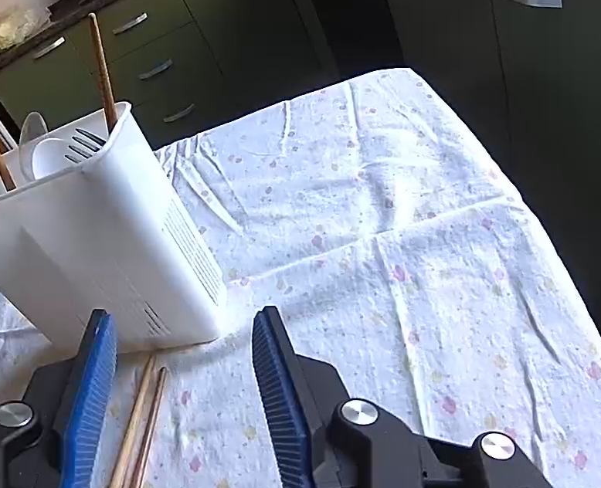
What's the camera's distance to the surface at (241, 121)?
Estimated at 53.2cm.
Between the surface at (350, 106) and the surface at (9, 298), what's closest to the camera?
I'd say the surface at (9, 298).
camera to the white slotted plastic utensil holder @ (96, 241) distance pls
Depth: 24.2cm.
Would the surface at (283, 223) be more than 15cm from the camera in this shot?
yep
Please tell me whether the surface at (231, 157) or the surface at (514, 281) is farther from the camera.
The more distant is the surface at (231, 157).
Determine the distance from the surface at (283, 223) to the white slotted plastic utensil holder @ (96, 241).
Somewhere around 17.1cm.
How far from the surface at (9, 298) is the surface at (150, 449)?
They're about 14.2cm apart.
